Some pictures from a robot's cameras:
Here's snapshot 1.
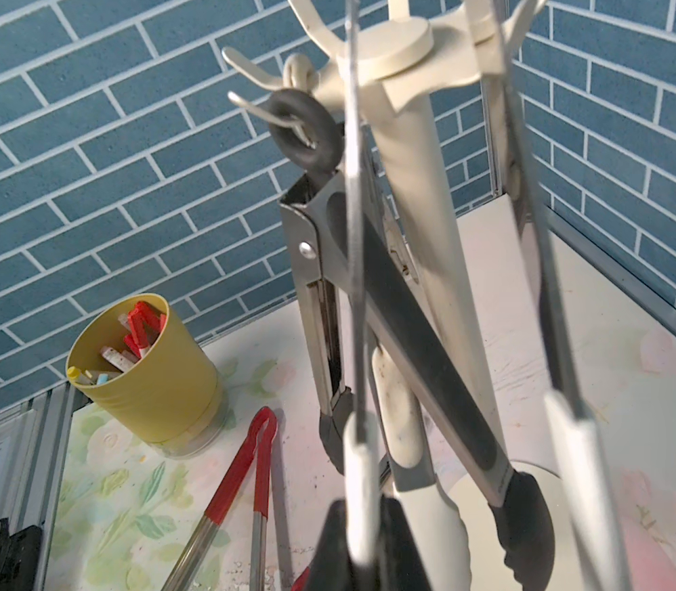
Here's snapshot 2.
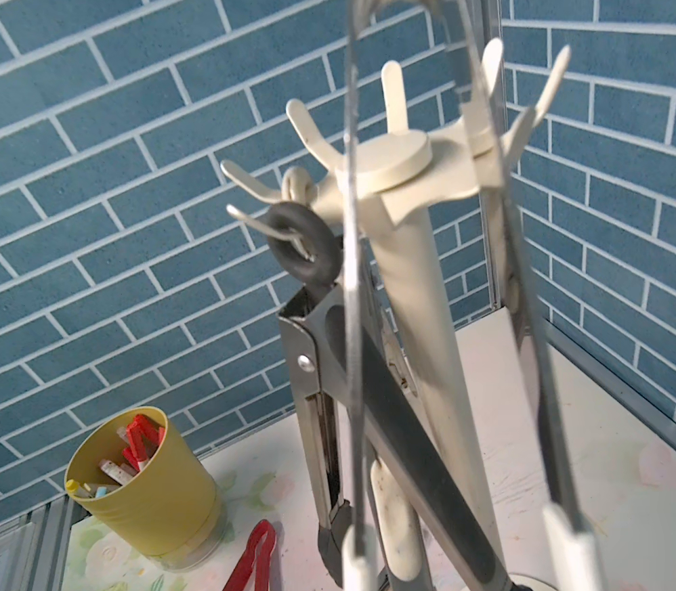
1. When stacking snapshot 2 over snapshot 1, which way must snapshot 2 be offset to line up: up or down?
up
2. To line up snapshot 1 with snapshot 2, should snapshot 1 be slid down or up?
down
